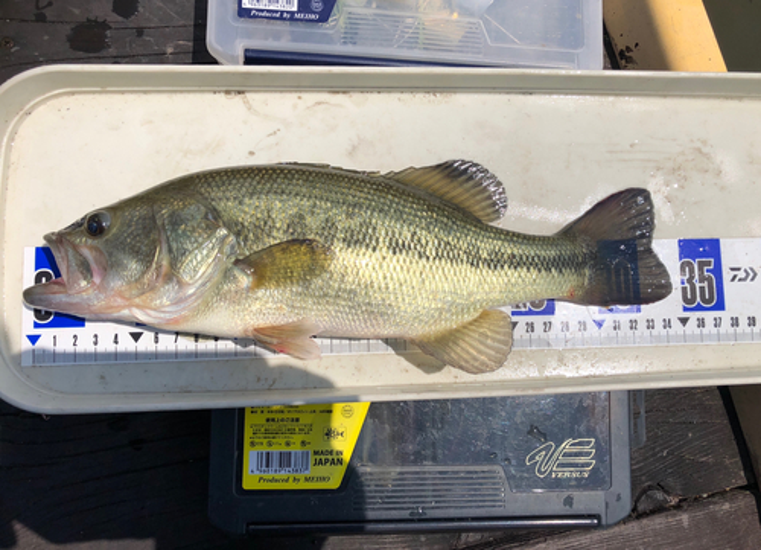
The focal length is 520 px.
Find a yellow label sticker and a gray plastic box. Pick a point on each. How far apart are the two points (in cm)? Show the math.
Yellow label sticker: pixel (300, 445), depth ≈ 31.6 cm
Gray plastic box: pixel (449, 468), depth ≈ 32.0 cm
Offset across the image ≈ 9.3 cm
Depth offset = 32.0 − 31.6 = 0.4 cm
Total distance = √(offset across the image² + depth offset²) = √(9.3² + 0.4²) = 9.3 cm
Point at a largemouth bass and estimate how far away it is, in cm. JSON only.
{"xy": [344, 261], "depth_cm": 25.9}
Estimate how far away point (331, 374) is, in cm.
31.5
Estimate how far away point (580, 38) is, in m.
0.356
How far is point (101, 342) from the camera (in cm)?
30.4
